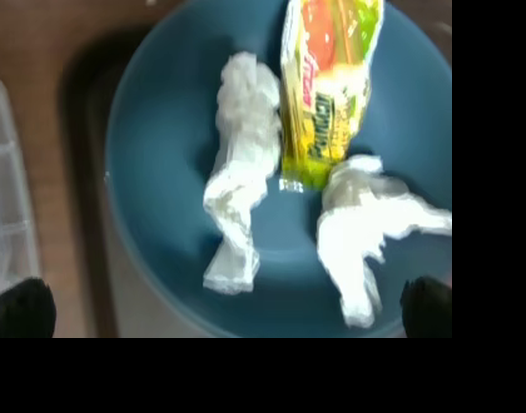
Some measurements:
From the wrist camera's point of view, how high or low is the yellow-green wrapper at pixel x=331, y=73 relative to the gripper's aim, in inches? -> up by 0.4
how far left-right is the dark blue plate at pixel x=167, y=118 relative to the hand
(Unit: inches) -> left by 1.4
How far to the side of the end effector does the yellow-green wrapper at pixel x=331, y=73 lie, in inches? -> right by 2.4
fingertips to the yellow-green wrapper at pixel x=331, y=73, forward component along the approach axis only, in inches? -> 6.4
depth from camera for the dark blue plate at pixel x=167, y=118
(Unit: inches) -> 9.5
